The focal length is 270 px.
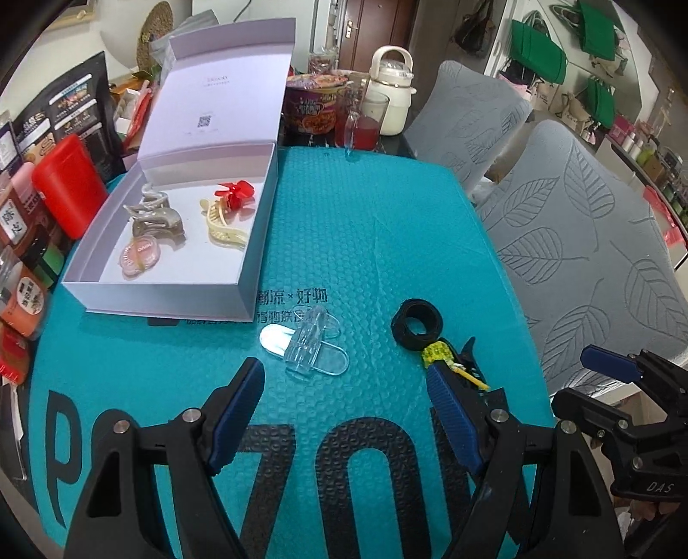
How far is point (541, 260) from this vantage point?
1.091 feet

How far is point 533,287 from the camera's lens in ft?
1.116

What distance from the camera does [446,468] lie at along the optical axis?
0.173 metres

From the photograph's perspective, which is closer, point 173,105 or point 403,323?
point 403,323

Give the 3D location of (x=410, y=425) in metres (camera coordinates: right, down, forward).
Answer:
(0.056, 0.111, 0.194)

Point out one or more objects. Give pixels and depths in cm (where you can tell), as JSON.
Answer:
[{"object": "clear hair clip", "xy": [308, 346]}, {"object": "cream kettle", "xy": [391, 90], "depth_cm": 38.4}, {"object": "red canister", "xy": [71, 185]}, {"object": "black ring", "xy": [417, 329]}, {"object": "red flower clip", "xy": [234, 194], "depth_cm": 28.0}, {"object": "noodle cup", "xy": [312, 103], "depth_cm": 38.3}]

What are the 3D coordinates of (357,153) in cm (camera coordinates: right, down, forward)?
(2.4, -22.0, 38.1)

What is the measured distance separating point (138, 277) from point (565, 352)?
0.568m

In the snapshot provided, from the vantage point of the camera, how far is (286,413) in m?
0.190

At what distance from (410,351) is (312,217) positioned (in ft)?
0.620

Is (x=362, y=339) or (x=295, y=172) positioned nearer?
(x=362, y=339)

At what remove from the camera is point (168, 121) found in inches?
10.57

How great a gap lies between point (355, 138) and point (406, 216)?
0.171 m

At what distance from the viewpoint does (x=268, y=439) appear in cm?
17.6

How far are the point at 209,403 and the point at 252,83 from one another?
16.14 inches

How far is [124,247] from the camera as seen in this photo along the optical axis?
234 mm

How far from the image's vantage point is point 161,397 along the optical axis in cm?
17.6

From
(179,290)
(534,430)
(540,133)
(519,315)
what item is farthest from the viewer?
(540,133)
